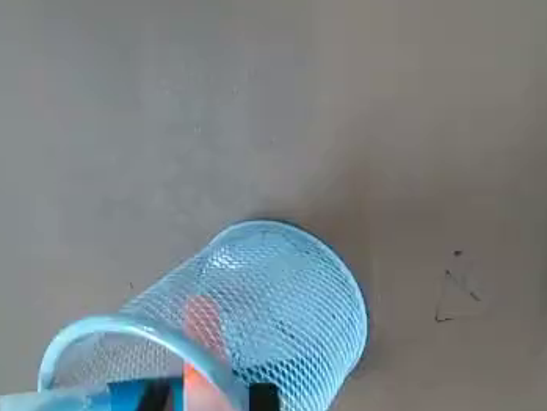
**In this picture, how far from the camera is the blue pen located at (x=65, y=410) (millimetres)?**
193 mm

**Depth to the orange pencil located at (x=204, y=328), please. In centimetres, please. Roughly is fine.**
19 cm

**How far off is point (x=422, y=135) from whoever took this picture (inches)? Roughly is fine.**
9 in

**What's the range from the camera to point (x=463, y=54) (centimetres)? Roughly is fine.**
20 cm

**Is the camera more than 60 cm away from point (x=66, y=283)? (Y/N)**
N

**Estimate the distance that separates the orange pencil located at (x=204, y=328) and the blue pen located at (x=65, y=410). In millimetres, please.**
55 mm

